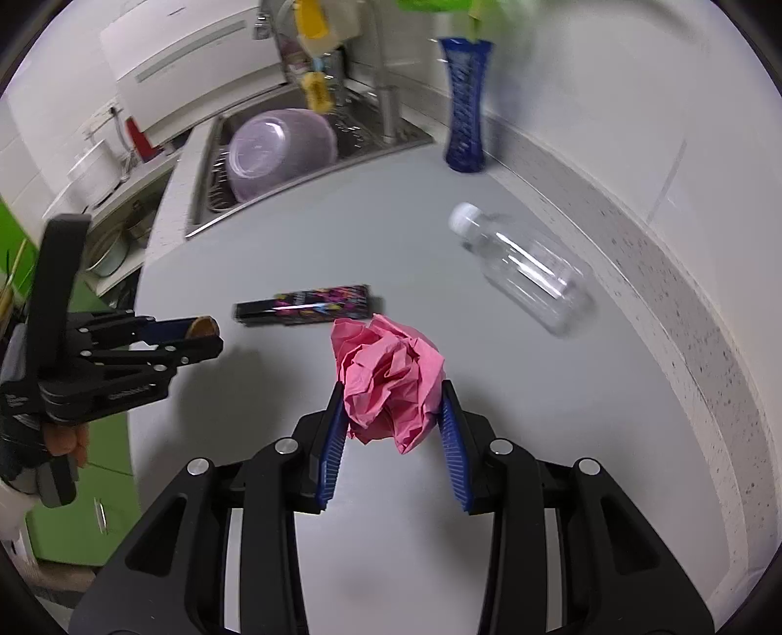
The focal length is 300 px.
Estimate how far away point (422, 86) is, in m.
0.418
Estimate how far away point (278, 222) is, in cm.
33.2
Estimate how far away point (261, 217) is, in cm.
34.2
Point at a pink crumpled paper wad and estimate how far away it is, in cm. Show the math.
Location: (386, 376)
Opposite edges: (343, 389), (444, 377)
Apparent size = sqrt((444 - 343)^2 + (389 - 377)^2) = 102 px
Physical size ≈ 3.9 cm
Depth = focal length * physical size / apparent size = 300 * 3.9 / 102 = 11.5 cm
